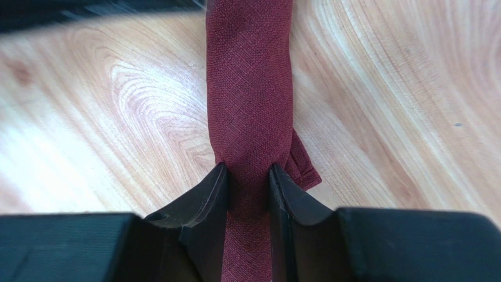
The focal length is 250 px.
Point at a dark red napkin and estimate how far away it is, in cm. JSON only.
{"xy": [255, 139], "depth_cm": 12.9}
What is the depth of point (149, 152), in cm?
16.6
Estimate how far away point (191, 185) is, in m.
0.169
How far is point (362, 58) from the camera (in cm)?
14.3
